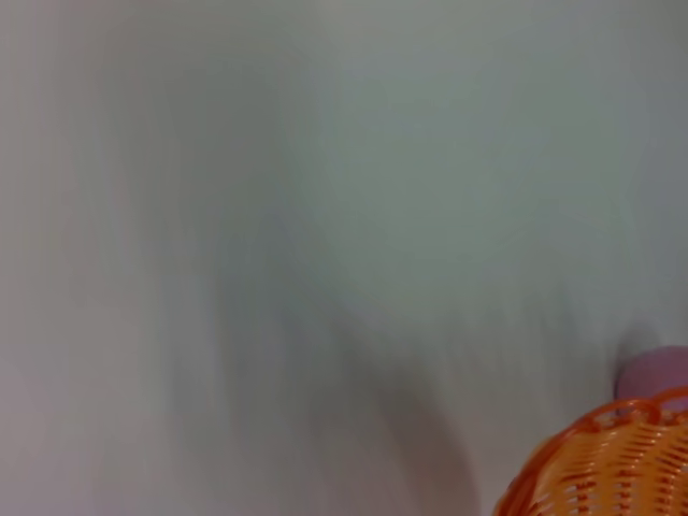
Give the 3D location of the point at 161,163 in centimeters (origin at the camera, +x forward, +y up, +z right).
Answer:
(22.2, 3.3, -5.9)

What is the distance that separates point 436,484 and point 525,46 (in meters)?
0.262

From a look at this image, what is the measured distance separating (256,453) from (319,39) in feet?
0.569

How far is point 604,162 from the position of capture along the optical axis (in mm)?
429

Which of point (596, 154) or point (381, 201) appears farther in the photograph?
point (596, 154)

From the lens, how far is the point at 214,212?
0.758ft

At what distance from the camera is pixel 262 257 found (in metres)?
0.240

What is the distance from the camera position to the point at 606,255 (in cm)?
40.5

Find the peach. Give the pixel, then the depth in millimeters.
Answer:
(658, 371), 351 millimeters

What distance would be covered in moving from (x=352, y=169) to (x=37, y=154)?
0.126 meters

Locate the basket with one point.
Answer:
(602, 463)

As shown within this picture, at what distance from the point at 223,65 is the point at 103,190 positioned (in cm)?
7.3

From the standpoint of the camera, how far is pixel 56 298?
192 mm

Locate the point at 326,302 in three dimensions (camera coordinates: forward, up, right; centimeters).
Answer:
(25.4, -1.6, -0.4)

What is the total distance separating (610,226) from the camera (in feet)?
1.363

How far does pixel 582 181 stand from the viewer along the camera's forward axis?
405 mm

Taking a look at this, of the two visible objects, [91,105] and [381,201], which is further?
[381,201]

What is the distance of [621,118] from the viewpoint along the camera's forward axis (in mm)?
459

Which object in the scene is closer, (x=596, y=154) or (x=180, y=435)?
(x=180, y=435)
